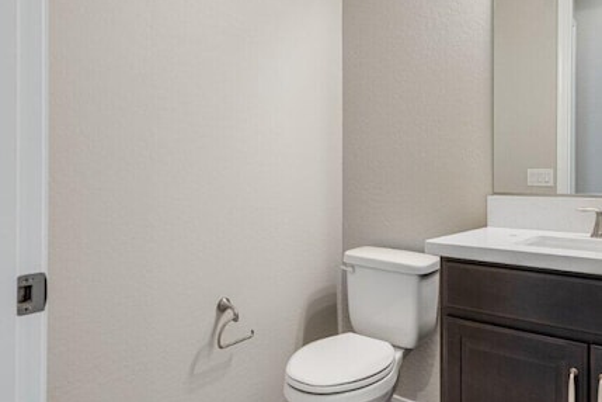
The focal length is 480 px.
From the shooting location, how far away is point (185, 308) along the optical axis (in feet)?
5.67

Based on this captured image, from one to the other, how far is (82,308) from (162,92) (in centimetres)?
71

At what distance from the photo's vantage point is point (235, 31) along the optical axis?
1.83m

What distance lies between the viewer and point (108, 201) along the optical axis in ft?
4.92

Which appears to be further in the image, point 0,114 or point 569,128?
point 569,128

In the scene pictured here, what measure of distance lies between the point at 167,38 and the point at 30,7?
912 millimetres

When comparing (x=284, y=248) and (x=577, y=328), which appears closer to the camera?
(x=577, y=328)

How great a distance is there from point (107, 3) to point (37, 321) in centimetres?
104

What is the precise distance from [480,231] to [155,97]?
4.11 feet

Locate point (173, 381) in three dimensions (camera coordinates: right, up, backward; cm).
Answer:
(-43, -61, -170)

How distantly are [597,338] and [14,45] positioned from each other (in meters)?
1.40

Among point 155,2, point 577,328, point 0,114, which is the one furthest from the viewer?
point 155,2

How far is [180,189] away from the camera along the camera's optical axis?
169 centimetres

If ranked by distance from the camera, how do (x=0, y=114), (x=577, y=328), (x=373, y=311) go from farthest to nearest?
1. (x=373, y=311)
2. (x=577, y=328)
3. (x=0, y=114)

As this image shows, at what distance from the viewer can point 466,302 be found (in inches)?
56.7

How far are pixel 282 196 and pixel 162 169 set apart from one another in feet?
1.97

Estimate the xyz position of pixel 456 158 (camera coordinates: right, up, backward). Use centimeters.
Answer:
(65, 18, -198)

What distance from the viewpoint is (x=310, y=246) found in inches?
88.1

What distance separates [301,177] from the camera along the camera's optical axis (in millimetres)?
2164

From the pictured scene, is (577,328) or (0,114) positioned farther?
(577,328)

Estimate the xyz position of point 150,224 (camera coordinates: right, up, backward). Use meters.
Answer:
(-0.49, -0.07, -1.61)

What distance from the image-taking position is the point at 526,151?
1810mm

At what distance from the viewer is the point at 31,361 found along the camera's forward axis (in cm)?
79
